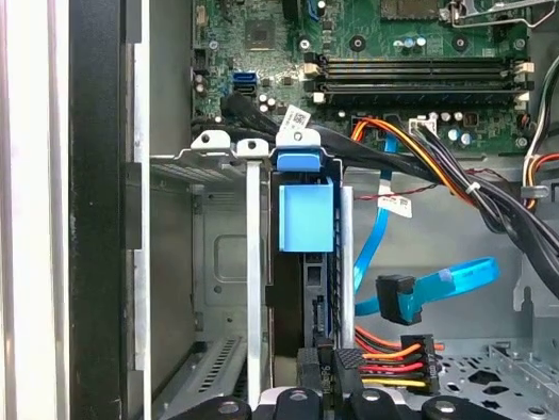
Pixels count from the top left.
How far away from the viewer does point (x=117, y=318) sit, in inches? Approx. 6.0 in.
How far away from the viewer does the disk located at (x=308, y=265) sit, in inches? Approx. 6.7 in.
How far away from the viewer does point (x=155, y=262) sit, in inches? Approx. 9.1 in.
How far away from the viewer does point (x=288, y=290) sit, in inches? Approx. 6.7 in.
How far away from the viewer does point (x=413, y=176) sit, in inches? Approx. 10.2 in.
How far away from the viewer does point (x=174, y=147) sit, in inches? Approx. 9.9 in.
